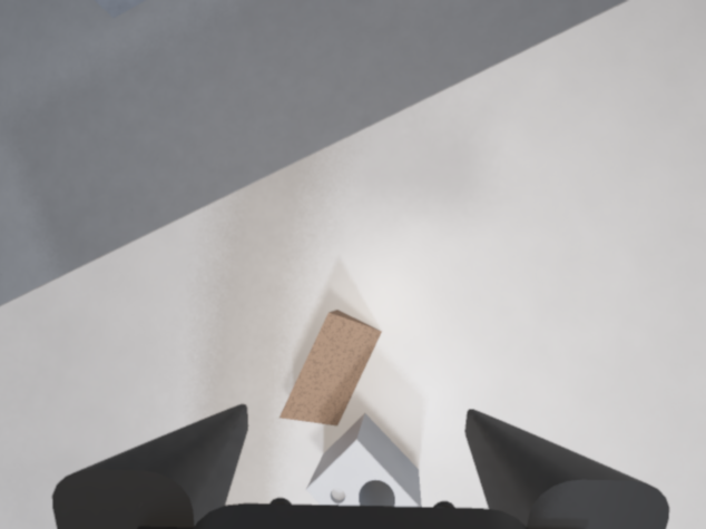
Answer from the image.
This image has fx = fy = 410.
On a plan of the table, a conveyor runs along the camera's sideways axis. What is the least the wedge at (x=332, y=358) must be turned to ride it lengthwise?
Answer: 65 degrees
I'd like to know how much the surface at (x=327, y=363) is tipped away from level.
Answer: 44 degrees
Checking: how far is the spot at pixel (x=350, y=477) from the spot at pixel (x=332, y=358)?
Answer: 9 centimetres
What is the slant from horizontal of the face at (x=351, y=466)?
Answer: 0 degrees
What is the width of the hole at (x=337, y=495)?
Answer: 1 centimetre
